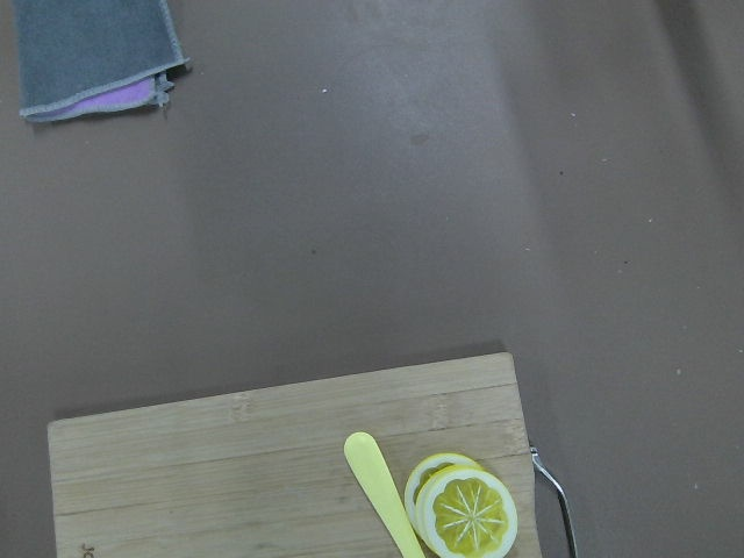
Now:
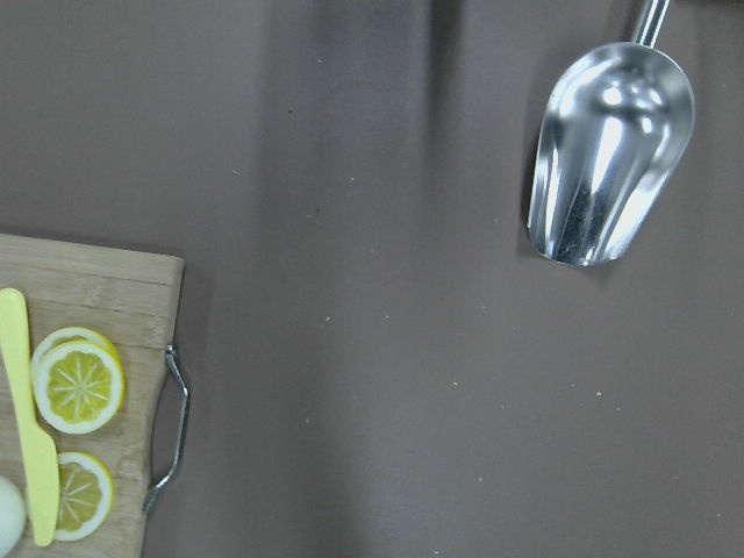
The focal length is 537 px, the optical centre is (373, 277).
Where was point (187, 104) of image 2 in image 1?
[456, 197]
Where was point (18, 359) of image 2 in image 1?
[390, 505]
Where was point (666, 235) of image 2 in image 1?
out of view
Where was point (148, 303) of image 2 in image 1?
[498, 409]
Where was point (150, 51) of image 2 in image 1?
[402, 158]
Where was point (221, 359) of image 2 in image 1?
[581, 445]
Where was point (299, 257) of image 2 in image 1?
[625, 315]
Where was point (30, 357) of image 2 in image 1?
[402, 498]
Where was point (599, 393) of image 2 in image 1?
out of view
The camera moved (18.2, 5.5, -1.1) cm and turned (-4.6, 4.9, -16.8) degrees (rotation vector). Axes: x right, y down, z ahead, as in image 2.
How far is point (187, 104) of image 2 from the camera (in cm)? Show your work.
Same point in image 1: (456, 197)
Lens distortion: small
Without the rotation = (456, 197) rotated by (4.6, -4.9, 16.8) degrees = (437, 175)
Shift in x = 437 - 187 = 250 px
Pixels from centre = 437 - 373 = 64 px
Depth = (focal length * move right - pixels from centre * move ahead) / shift = (537 * 18.2 - 64 * (-1.1)) / 250 = (9773.4 - (-70.4)) / 250 = 9843.8 / 250 = 39.4 cm
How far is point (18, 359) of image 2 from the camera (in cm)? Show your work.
Same point in image 1: (390, 505)
Lens distortion: small
Without the rotation = (390, 505) rotated by (4.6, -4.9, 16.8) degrees = (286, 446)
Shift in x = 286 - 18 = 268 px
Pixels from centre = 286 - 373 = -87 px
Depth = (focal length * move right - pixels from centre * move ahead) / shift = (537 * 18.2 - (-87) * (-1.1)) / 268 = (9773.4 - 95.7) / 268 = 9677.7 / 268 = 36.1 cm
